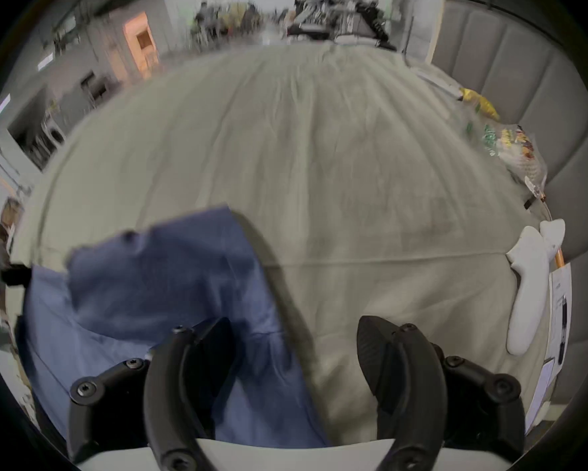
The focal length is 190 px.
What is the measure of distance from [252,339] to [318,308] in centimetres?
4.2

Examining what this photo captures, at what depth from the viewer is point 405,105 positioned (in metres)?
0.178

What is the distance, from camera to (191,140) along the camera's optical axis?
154mm

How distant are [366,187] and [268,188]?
0.070 metres

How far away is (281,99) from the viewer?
17.7cm

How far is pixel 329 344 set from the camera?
9.2 centimetres

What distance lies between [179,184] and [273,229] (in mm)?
91

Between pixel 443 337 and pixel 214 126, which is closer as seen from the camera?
pixel 443 337

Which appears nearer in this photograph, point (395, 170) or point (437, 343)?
point (437, 343)

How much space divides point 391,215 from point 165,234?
15.9 cm

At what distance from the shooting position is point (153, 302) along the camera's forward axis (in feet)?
0.335

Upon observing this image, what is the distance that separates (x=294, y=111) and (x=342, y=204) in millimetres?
118

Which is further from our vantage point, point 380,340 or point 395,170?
point 395,170

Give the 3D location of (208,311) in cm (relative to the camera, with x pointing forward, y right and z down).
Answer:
(10.3, -5.3, 4.7)

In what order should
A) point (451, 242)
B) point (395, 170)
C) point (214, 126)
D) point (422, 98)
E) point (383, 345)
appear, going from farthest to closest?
point (422, 98) > point (214, 126) > point (395, 170) > point (451, 242) > point (383, 345)

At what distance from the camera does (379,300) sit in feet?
0.331

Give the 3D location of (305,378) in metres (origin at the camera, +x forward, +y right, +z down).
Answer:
(0.085, 0.006, 0.079)

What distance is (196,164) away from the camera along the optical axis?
14.1 cm

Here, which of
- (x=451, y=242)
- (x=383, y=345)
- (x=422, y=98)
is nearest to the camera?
(x=383, y=345)

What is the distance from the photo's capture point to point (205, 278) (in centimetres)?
11.0

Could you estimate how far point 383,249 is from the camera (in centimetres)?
11.2

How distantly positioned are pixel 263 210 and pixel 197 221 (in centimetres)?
4.6

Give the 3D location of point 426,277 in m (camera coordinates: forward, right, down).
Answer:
(0.104, 0.089, 0.028)
